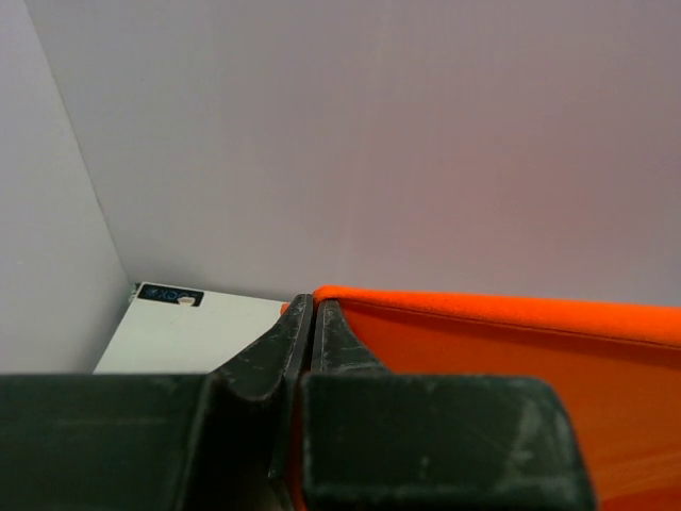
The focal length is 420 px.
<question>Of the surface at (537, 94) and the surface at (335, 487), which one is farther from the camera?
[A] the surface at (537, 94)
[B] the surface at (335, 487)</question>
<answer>A</answer>
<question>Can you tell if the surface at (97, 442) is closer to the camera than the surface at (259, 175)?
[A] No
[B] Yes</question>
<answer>B</answer>
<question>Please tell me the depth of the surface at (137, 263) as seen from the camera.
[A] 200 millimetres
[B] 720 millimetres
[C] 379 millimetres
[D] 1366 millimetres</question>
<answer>B</answer>
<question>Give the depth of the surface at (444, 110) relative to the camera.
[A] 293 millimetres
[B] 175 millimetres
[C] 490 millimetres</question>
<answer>C</answer>
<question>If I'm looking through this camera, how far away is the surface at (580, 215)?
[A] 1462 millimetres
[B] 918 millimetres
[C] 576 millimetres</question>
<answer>C</answer>
